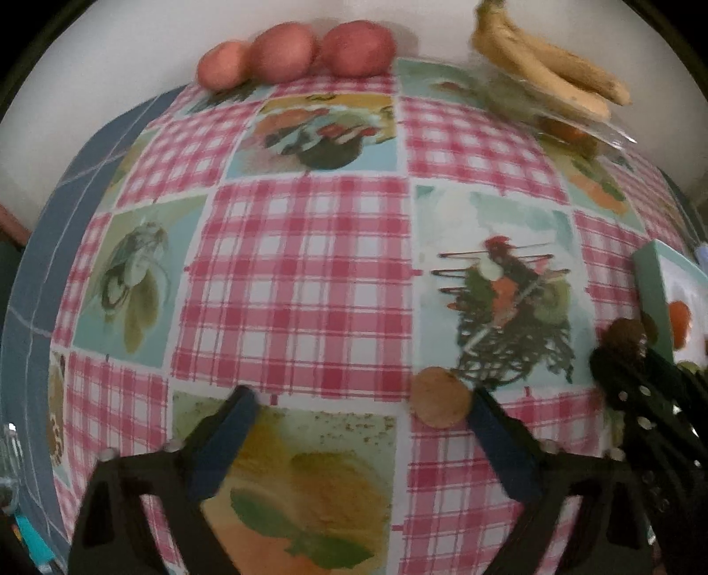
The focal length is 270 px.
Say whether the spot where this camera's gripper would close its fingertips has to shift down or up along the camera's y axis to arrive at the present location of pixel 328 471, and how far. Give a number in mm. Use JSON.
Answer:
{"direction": "down", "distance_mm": 36}

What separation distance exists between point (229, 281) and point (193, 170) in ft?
0.36

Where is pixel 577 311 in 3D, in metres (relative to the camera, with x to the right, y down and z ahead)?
(0.131, 0.000, 0.125)

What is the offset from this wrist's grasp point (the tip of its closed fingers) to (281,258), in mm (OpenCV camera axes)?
(-39, -61, 3)

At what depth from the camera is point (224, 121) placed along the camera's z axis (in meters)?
0.17

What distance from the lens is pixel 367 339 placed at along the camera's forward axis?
0.399ft

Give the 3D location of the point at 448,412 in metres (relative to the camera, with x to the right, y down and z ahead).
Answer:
(0.036, 0.040, 0.099)

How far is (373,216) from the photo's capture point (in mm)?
140

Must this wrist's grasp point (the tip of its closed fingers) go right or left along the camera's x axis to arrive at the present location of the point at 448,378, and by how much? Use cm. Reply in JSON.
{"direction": "right", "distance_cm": 3.7}

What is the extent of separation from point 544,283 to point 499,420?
0.306 feet

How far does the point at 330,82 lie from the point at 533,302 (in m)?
0.27

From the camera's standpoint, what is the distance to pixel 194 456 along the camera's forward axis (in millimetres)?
61

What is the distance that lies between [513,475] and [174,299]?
6.90 inches

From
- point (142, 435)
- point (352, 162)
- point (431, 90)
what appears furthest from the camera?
point (431, 90)

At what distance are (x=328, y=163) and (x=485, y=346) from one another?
13.8 centimetres

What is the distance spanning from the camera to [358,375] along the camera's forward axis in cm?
11.7

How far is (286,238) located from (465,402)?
0.385ft

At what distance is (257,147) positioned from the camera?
0.521ft

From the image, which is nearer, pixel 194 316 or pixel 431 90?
pixel 194 316

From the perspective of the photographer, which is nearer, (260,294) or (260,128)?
(260,294)

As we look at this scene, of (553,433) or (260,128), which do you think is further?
(260,128)

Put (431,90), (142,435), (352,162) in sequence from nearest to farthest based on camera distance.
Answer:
(142,435) → (352,162) → (431,90)

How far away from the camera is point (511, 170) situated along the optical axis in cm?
15.0

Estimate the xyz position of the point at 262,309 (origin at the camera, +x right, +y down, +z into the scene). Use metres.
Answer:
(-0.047, -0.001, 0.126)

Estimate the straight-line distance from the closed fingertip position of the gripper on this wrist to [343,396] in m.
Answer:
0.02

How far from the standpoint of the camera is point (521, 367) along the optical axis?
0.12m

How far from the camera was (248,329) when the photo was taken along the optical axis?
123mm
